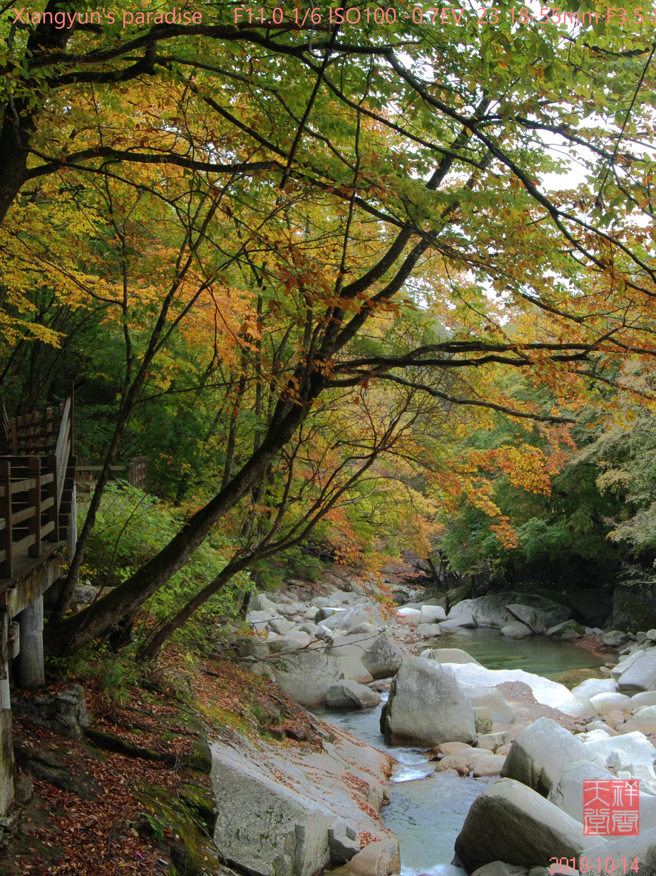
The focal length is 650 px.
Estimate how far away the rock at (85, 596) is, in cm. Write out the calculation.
Edges: (73, 591), (101, 590)
True size ≈ 31.7 cm
Size in the image = √((101 − 73)² + (591 − 590)²) = 28 px
Distance from the camera = focal length × true size ÷ size in the image = 650 × 31.7 ÷ 28 = 735.9 cm
